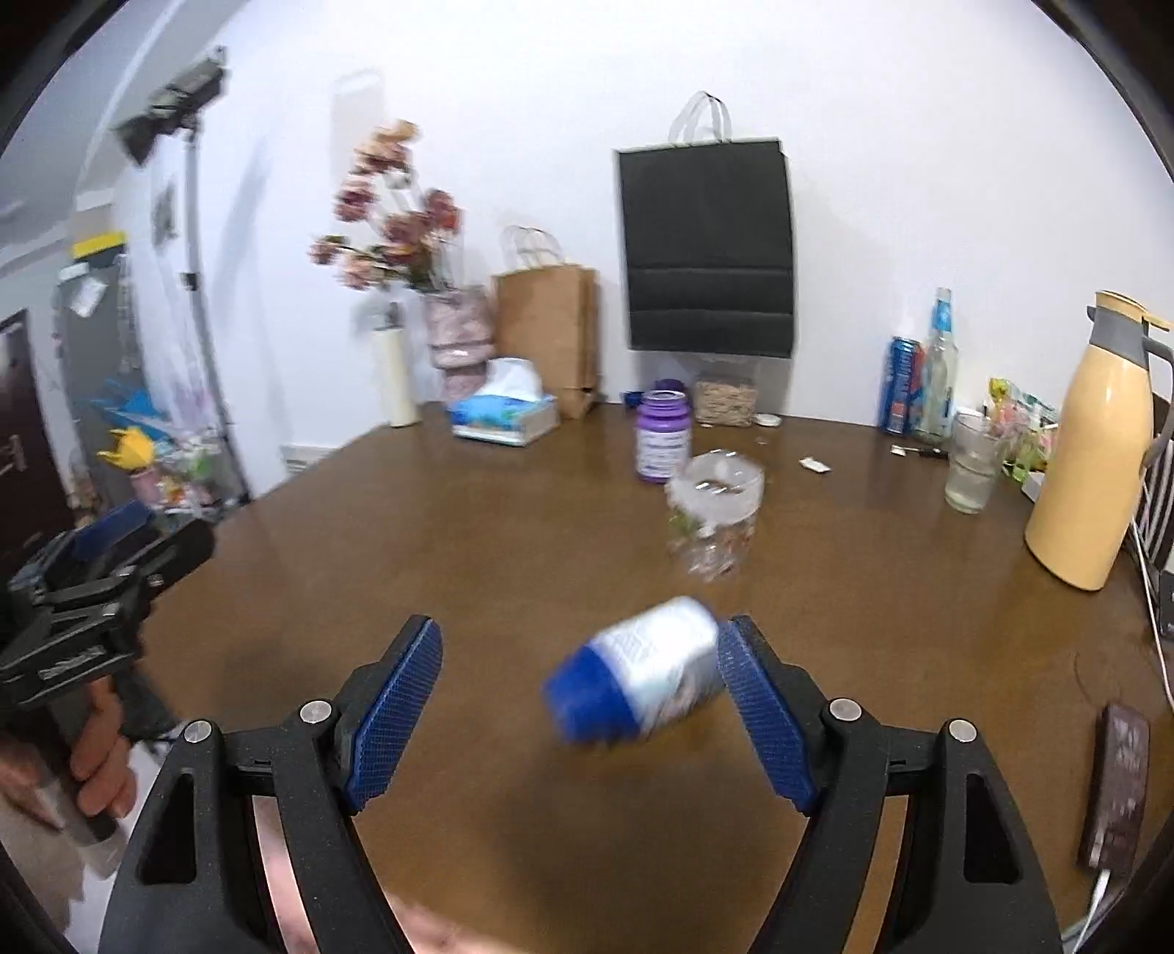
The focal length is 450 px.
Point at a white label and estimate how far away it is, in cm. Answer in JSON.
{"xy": [658, 452], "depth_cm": 50.7}
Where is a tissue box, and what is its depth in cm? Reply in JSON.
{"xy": [491, 419], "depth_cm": 65.9}
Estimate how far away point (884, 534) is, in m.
0.40
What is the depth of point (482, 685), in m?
0.28
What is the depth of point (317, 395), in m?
1.14
